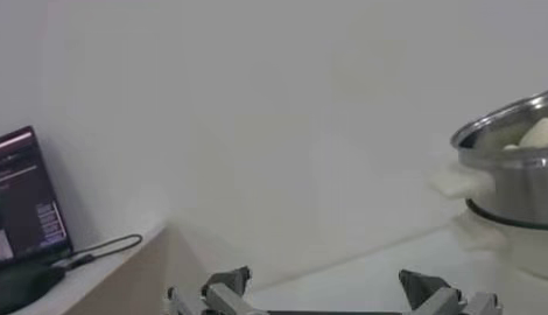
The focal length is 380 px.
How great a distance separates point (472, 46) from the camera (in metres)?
0.648

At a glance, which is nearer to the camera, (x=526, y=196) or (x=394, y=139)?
(x=526, y=196)

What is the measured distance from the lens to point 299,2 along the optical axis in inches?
26.45

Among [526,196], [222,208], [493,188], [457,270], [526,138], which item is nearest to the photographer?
[526,196]

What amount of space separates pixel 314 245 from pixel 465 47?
45.4 centimetres

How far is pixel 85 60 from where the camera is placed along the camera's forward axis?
73.1cm

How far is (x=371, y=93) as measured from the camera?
2.236 feet

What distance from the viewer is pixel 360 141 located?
0.697 metres

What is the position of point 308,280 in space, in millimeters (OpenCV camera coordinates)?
(66, 234, 716)

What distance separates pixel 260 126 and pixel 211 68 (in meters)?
0.134

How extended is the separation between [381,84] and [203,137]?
338mm

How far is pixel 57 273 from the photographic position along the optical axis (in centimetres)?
56.9

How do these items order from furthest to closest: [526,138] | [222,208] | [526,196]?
[222,208]
[526,138]
[526,196]

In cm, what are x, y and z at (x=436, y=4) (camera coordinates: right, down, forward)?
(27.9, -26.2, 64.6)

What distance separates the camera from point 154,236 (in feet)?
2.368

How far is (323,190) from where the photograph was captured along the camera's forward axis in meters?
0.719

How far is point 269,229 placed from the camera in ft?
2.439

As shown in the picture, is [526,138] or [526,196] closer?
[526,196]

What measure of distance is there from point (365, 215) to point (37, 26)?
2.239 ft

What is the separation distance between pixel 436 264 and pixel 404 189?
15.9 cm

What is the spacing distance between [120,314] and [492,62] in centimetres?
87.3

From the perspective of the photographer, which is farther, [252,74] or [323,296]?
[252,74]

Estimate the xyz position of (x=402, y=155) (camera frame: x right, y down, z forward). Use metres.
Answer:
(0.239, -0.003, 0.692)
